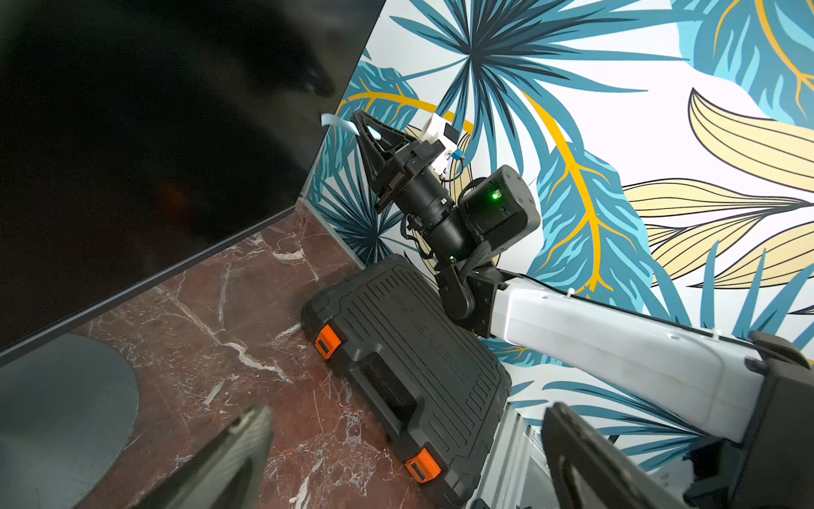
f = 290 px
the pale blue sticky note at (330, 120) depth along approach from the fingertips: 30.7 cm
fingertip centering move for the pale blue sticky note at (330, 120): 9.0 cm left, 6.7 cm up
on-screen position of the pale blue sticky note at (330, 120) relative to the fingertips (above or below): above
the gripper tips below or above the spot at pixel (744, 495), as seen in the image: above
